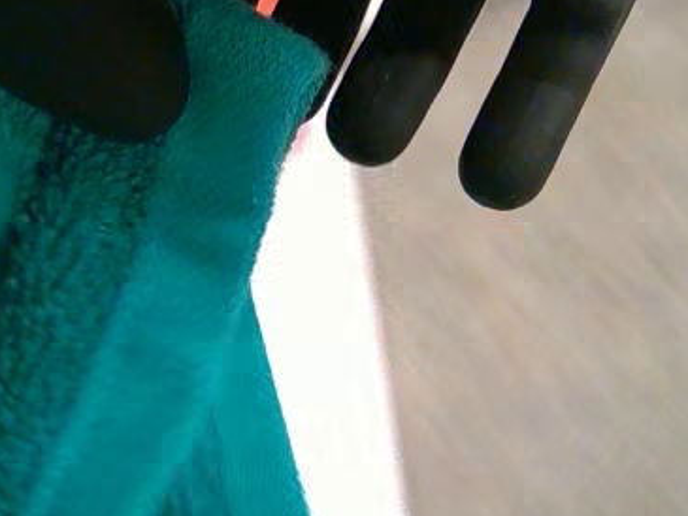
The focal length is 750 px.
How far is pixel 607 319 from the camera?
0.680 m

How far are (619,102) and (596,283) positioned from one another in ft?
0.663

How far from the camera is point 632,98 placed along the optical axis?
0.765m

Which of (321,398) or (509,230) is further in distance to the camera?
(509,230)

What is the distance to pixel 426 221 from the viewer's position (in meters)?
0.790

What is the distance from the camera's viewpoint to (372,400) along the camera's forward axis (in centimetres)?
65.2

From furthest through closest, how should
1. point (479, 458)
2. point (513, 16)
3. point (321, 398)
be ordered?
1. point (513, 16)
2. point (479, 458)
3. point (321, 398)

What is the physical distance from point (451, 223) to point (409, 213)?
4.8 centimetres

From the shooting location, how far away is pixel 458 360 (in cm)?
71.2

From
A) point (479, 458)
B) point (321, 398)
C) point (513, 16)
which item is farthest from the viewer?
point (513, 16)

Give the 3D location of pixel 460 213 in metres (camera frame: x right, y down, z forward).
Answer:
(0.119, -0.047, 0.781)

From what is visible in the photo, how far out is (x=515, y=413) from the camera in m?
0.673

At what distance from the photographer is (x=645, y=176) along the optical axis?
725mm

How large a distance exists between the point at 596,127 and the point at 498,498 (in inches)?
14.70

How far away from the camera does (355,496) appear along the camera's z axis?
0.544 metres

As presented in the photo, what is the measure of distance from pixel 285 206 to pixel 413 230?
0.255 meters

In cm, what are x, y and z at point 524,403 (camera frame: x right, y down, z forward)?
(15.5, 12.5, 67.4)

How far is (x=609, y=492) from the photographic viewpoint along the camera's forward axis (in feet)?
2.038

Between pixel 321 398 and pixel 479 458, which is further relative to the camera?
pixel 479 458

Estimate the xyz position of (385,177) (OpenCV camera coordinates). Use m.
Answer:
(0.045, -0.090, 0.836)

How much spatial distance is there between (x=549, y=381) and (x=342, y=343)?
194 millimetres
